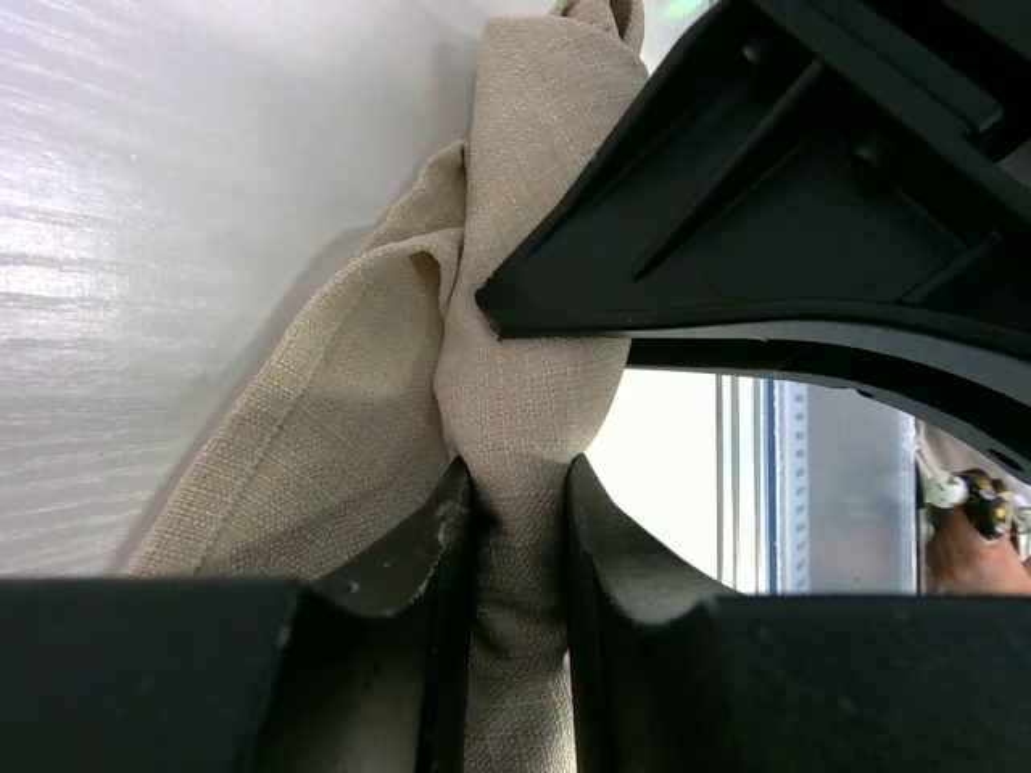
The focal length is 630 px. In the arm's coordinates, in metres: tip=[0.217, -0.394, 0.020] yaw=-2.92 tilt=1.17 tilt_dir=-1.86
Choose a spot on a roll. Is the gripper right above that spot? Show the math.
Roll: pixel (519, 363)
Where the gripper would land: (469, 465)
Error right in the image: about -0.010 m, ignoring height (the point only appears right of the landing spot because of the viewpoint)
Error up in the image: about 0.024 m
Image right, in the arm's axes = (cos(yaw), sin(yaw)) = (cos(-2.92), sin(-2.92)) = (-0.976, -0.220)
Image up, in the arm's axes = (-sin(yaw), cos(yaw)) = (0.220, -0.976)
Move = error right * image right + error up * image up = -0.010 * (-0.976, -0.220) + 0.024 * (0.220, -0.976) = (0.015, -0.021) m
Goal = tip + move = (0.217, -0.394) + (0.015, -0.021) = (0.232, -0.415) m
Distance to move = sqrt(0.015^2 + (-0.021)^2) = 0.026 m
Lined up (within 0.02 m)? 0.026 >= 0.02, so no
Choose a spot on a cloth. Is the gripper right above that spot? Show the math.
Cloth: pixel (516, 500)
Where the gripper would land: (469, 465)
Error right in the image: about -0.013 m, ignoring height (the point only appears right of the landing spot because of the viewpoint)
Error up in the image: about -0.005 m
Image right, in the arm's axes = (cos(yaw), sin(yaw)) = (cos(-2.92), sin(-2.92)) = (-0.976, -0.220)
Image up, in the arm's axes = (-sin(yaw), cos(yaw)) = (0.220, -0.976)
Move = error right * image right + error up * image up = -0.013 * (-0.976, -0.220) + (-0.005) * (0.220, -0.976) = (0.012, 0.008) m
Goal = tip + move = (0.217, -0.394) + (0.012, 0.008) = (0.229, -0.386) m
Distance to move = sqrt(0.012^2 + 0.008^2) = 0.014 m
Lined up (within 0.02 m)? 0.014 < 0.02, so yes
